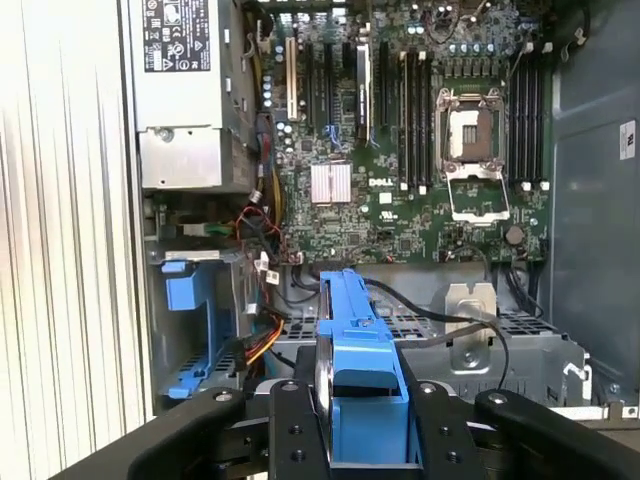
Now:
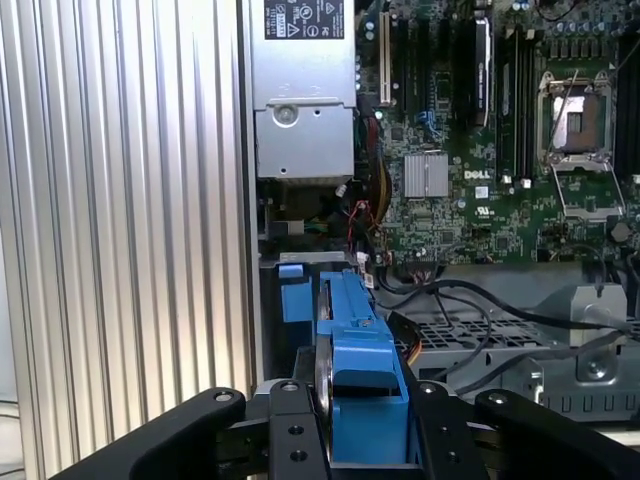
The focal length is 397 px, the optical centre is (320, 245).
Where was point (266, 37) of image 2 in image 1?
[145, 70]
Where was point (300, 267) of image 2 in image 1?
[183, 263]
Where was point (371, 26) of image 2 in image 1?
[280, 49]
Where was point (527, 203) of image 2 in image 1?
[428, 208]
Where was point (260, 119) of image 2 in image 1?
[142, 139]
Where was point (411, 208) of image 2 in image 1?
[320, 212]
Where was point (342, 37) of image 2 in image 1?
[209, 69]
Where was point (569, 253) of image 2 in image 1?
[468, 254]
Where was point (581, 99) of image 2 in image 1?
[475, 113]
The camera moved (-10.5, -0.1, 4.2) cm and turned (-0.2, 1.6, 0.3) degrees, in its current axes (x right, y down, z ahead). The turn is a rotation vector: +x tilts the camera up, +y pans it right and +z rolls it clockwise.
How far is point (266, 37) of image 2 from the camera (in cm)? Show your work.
Match in image 1: (145, 70)
Lens distortion: small
Corrected for the turn = (145, 70) rotated by (0.2, -1.6, -0.3) degrees = (130, 67)
Disparity in x = 130 - 266 = -136 px
Pixels from centre = 130 - 320 = -190 px
Depth = (focal length * move right - pixels from centre * move ahead) / disparity = (397 * (-10.5) - (-190) * 4.2) / (-136) = (-4168.5 - (-798)) / (-136) = -3370.5 / (-136) = 24.8 cm
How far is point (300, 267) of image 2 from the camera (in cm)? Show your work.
Match in image 1: (183, 263)
Lens distortion: small
Corrected for the turn = (183, 263) rotated by (0.2, -1.6, -0.3) degrees = (171, 263)
Disparity in x = 171 - 300 = -129 px
Pixels from centre = 171 - 320 = -149 px
Depth = (focal length * move right - pixels from centre * move ahead) / disparity = (397 * (-10.5) - (-149) * 4.2) / (-129) = (-4168.5 - (-625.8)) / (-129) = -3542.7 / (-129) = 27.5 cm
